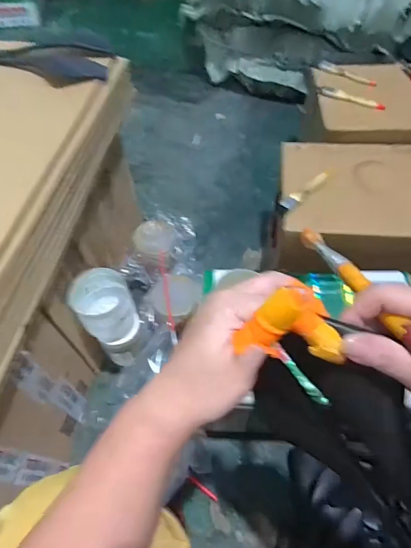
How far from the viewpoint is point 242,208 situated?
1.043m

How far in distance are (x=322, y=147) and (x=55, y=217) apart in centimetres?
52.9

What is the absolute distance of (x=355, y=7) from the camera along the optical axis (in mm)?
962

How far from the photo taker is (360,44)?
107.8 cm

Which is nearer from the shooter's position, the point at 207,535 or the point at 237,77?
the point at 207,535

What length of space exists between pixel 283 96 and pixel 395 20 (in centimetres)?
34.8

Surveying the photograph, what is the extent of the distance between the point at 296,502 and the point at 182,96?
1.269m

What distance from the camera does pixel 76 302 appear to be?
0.656 metres

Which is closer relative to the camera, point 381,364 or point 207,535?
point 381,364

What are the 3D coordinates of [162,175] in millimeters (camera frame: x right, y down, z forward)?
(-128, -291, 1156)

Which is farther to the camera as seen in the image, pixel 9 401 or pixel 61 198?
pixel 61 198

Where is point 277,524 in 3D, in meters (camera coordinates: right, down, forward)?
(0.127, 0.439, 0.648)

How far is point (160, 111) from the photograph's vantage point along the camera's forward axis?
1.339 meters

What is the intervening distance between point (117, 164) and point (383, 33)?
820mm

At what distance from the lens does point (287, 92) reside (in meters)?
1.242

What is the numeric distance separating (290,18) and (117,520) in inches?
48.11

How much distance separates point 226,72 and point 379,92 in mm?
593

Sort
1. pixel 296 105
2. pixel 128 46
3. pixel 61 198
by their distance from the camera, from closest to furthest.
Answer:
pixel 61 198 → pixel 296 105 → pixel 128 46

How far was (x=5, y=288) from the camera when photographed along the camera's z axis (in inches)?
19.18

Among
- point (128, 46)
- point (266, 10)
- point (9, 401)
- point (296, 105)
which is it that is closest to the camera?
point (9, 401)

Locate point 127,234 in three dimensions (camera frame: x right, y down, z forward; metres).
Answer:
(-0.178, -0.089, 0.880)

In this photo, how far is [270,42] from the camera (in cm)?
120.7

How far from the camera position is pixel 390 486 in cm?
25.5
